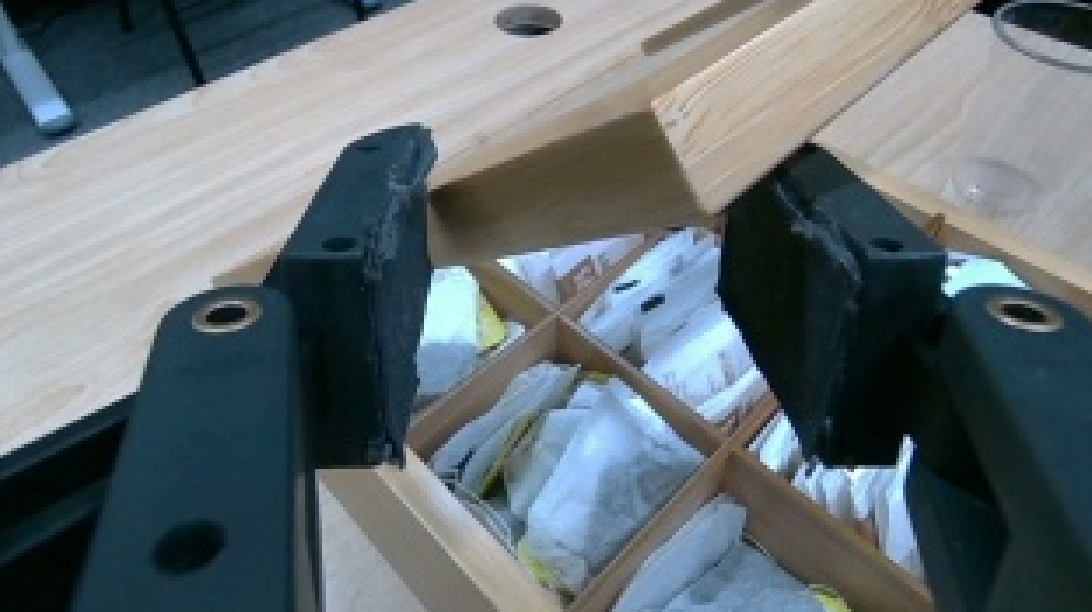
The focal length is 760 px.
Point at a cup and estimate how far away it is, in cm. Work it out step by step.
Location: (1072, 57)
Opposite edges: (1025, 210), (1087, 6)
Span in pixels = sqrt((1087 - 1025)^2 + (210 - 6)^2) = 213 px
True span: about 10.5 cm
Depth = focal length * true span / span in pixels = 760 * 10.5 / 213 = 37.5 cm
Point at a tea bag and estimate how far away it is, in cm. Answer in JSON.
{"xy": [624, 466], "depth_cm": 22.4}
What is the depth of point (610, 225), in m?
0.092
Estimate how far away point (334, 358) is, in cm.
8.1
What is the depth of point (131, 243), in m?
0.386
